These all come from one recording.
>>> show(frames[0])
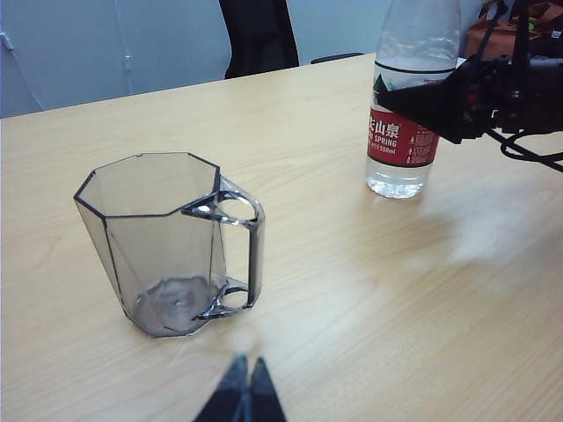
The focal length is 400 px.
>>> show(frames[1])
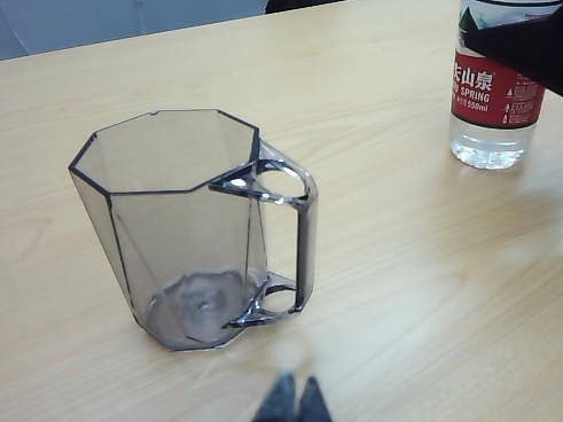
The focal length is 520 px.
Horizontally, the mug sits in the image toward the left.
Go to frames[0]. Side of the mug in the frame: left.
